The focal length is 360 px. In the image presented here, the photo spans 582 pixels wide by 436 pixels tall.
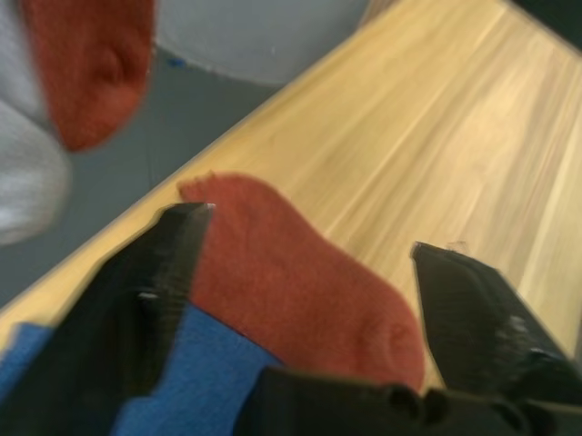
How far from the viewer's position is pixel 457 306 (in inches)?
3.21

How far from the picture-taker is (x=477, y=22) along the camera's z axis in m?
0.39

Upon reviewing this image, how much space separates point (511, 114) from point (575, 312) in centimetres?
18.6

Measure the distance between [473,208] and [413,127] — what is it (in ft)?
0.27

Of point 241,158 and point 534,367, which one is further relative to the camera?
point 241,158

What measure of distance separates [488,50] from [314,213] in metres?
0.29

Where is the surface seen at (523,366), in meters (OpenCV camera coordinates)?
(0.042, 0.027, 0.063)

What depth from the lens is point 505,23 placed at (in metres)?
0.41

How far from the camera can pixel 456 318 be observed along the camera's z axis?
82mm

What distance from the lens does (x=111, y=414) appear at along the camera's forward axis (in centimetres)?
6.5

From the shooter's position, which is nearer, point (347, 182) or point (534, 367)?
point (534, 367)

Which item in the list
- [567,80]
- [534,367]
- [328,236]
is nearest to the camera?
[534,367]

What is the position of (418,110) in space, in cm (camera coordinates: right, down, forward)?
(11.4, -9.4, 31.0)

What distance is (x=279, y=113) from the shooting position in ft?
0.91

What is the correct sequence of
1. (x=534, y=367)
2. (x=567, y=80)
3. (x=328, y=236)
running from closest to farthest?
(x=534, y=367) → (x=328, y=236) → (x=567, y=80)

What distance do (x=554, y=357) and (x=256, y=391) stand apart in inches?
2.06

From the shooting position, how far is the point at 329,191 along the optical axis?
0.848 feet

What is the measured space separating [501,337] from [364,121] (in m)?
0.25

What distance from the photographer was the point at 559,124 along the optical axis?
34.5 centimetres

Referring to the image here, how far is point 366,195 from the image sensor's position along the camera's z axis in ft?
0.87

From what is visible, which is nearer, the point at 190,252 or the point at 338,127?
the point at 190,252

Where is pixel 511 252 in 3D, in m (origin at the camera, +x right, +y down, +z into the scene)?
(0.170, 0.026, 0.268)
